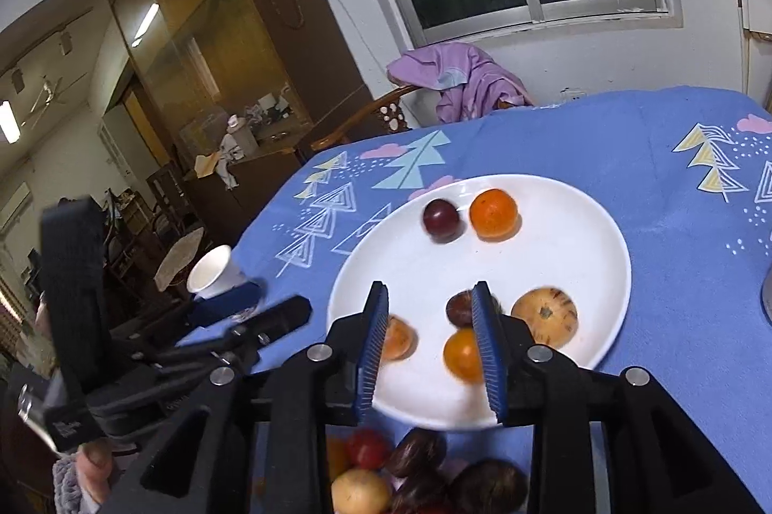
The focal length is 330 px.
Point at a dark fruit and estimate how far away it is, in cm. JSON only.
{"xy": [439, 213], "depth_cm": 32.1}
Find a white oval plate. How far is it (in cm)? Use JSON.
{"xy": [567, 245], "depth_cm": 27.8}
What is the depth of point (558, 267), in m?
0.269
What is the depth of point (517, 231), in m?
0.317
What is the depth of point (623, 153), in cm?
35.2
